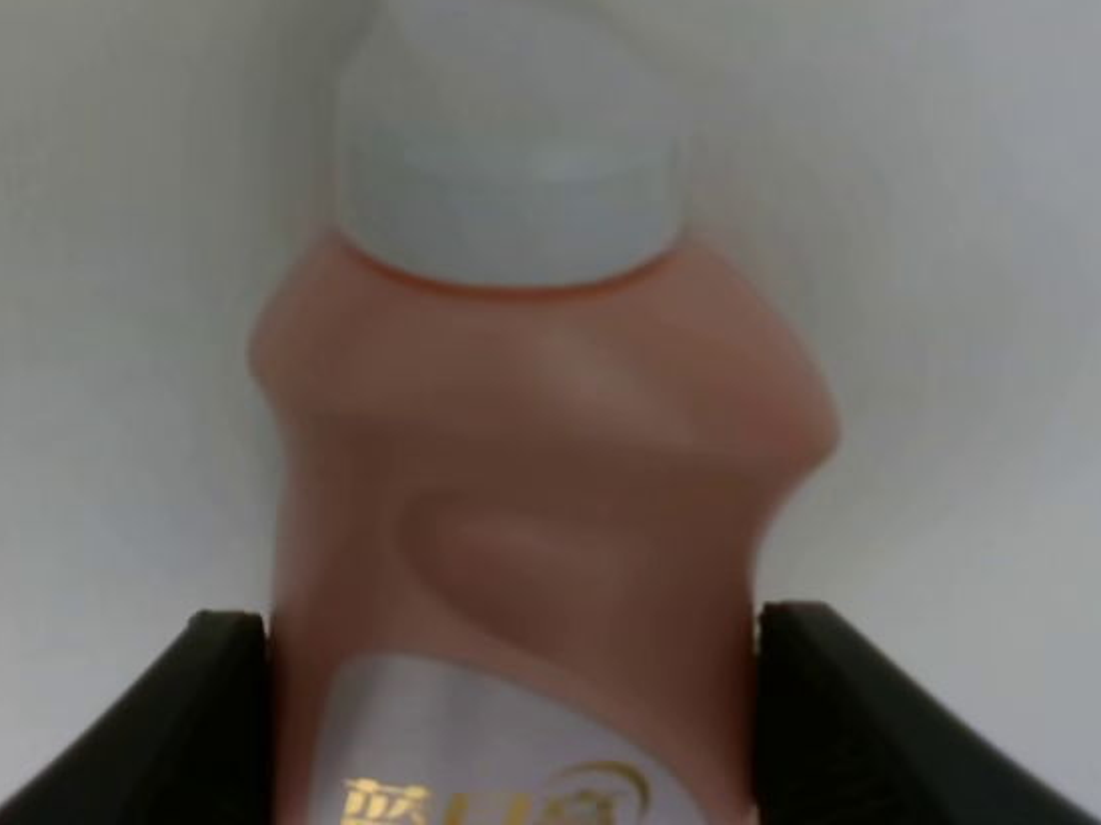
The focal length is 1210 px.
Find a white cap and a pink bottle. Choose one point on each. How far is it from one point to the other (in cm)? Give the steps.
White cap: pixel (511, 135), depth ≈ 9.8 cm
Pink bottle: pixel (551, 419), depth ≈ 9.8 cm
Offset across the image ≈ 2.3 cm
Depth offset = 9.8 - 9.8 = 0.0 cm
Total distance = √(offset across the image² + depth offset²) = √(2.3² + 0.0²) = 2.3 cm
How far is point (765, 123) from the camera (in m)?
0.108
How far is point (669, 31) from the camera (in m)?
0.104
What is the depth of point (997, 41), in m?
0.105
